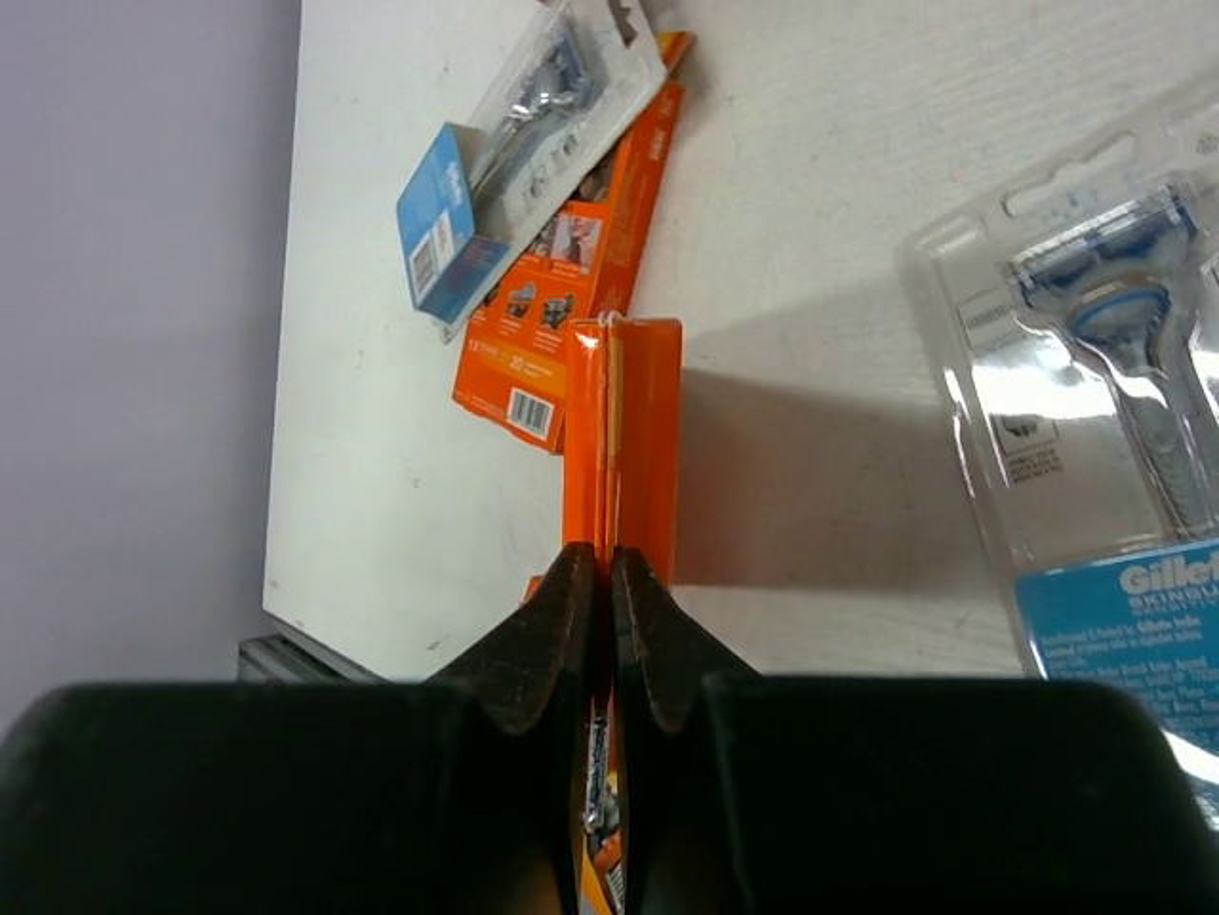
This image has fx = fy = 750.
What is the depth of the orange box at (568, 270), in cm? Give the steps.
Real span ≈ 16.0 cm
Edges: (498, 421), (644, 111)
Span in the image = sqrt((644 - 498)^2 + (421 - 111)^2) = 343 px
Depth = focal length * real span / span in the image = 750 * 16.0 / 343 = 35.0 cm
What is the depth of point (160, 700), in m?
0.033
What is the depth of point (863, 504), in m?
0.257
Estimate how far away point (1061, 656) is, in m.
0.190
